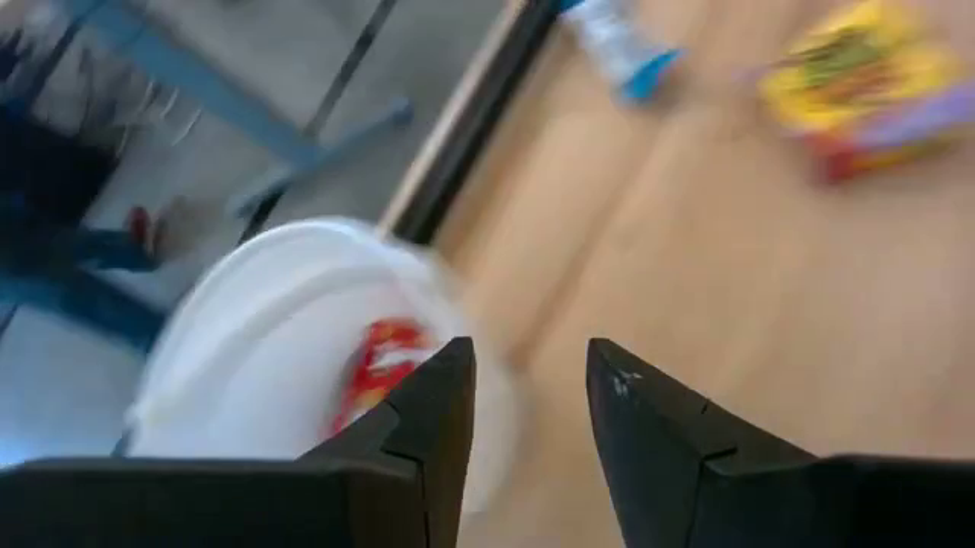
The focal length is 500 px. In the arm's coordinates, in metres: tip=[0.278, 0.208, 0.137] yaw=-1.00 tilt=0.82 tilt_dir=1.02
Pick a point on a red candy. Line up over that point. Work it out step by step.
Red candy: pixel (381, 366)
Spot straight below the gripper: (644, 419)
Error right in the picture ≈ -0.126 m
Error up in the picture ≈ 0.030 m
Picture right, in the arm's axes = (cos(yaw), sin(yaw)) = (cos(-1.00), sin(-1.00)) = (0.540, -0.841)
Picture up, in the arm's axes = (-sin(yaw), cos(yaw)) = (0.841, 0.540)
Move = error right · picture right + error up · picture up = -0.126 · (0.540, -0.841) + 0.030 · (0.841, 0.540) = (-0.043, 0.122) m
Target = tip + move = (0.278, 0.208) + (-0.043, 0.122) = (0.235, 0.330) m
Distance to move = √((-0.043)² + 0.122²) = 0.129 m
Lined up before the move (within 0.02 m)? 0.129 ≥ 0.02, so no
